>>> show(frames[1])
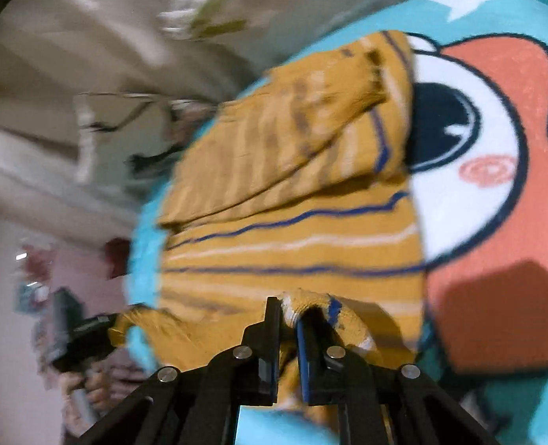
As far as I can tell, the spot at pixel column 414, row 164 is 13 centimetres from the camera.
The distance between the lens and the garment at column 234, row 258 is 23 centimetres.
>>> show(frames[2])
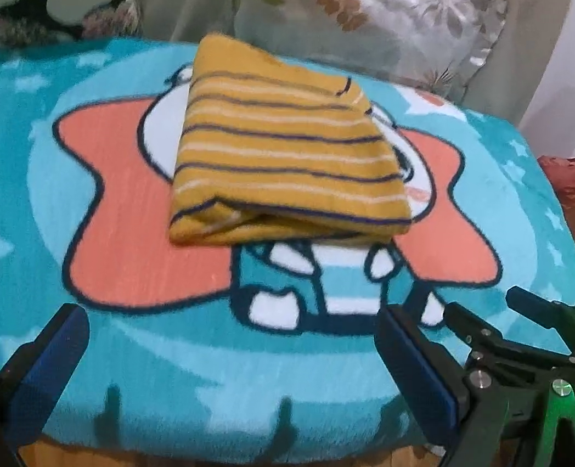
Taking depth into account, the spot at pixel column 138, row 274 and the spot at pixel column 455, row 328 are 23 centimetres apart.
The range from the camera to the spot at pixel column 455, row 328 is 20 centimetres.
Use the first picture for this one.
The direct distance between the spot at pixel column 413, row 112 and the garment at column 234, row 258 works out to 20 centimetres.
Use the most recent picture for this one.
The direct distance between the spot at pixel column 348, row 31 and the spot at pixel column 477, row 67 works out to 28 centimetres.
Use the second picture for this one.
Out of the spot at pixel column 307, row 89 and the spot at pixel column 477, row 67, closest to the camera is the spot at pixel column 307, row 89.
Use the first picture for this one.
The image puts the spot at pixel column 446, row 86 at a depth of 12 centimetres.
